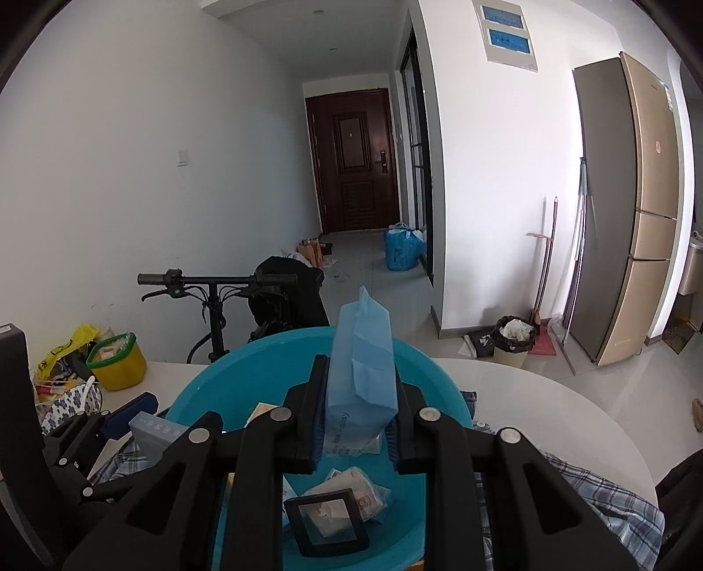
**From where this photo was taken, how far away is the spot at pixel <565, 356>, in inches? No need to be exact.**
It's roughly 48in from the lens.

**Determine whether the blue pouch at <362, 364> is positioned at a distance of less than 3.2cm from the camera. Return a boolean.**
False

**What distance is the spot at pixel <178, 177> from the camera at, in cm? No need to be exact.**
Its depth is about 103cm.

